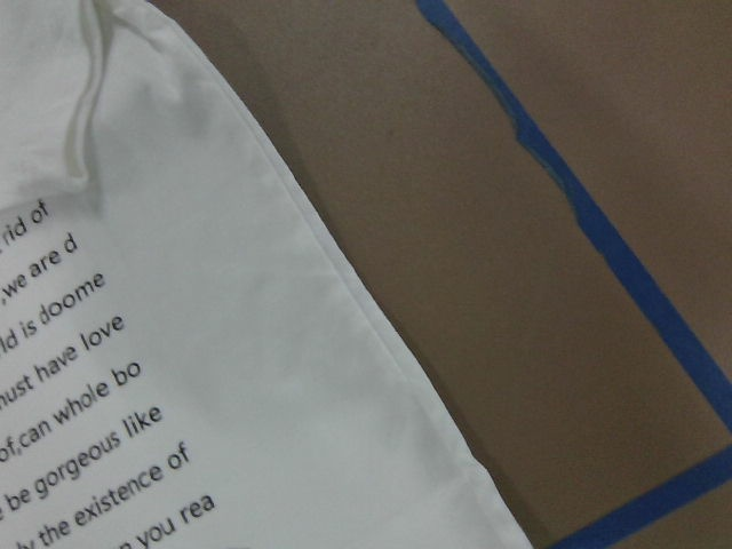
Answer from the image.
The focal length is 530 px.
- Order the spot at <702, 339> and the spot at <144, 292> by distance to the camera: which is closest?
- the spot at <702, 339>
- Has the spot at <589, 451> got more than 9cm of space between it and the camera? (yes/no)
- yes
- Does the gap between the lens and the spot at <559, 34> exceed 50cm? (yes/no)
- no
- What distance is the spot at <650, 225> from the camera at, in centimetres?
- about 20cm
